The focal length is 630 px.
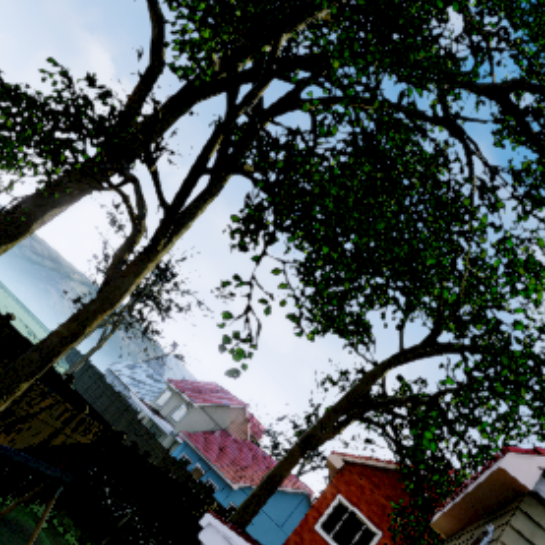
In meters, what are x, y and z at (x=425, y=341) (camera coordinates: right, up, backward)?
(5.97, -2.47, -24.02)

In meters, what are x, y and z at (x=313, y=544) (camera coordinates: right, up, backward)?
(1.69, -9.33, -23.90)

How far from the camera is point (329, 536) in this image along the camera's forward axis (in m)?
24.0

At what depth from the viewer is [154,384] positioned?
264ft

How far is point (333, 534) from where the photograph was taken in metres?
26.3

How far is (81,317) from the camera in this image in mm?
11190

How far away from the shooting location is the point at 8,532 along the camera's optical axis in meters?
14.9

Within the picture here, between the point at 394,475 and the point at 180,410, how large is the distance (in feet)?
139

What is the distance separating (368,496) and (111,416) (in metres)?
33.8

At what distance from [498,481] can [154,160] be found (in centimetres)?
767

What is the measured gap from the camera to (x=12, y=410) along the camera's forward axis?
47.4 ft

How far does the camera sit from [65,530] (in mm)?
18858

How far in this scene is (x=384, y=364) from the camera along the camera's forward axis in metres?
23.1

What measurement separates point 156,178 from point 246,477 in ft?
126

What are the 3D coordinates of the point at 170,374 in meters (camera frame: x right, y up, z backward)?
(-12.15, -12.07, -84.52)

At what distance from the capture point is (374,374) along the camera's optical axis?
75.4 feet
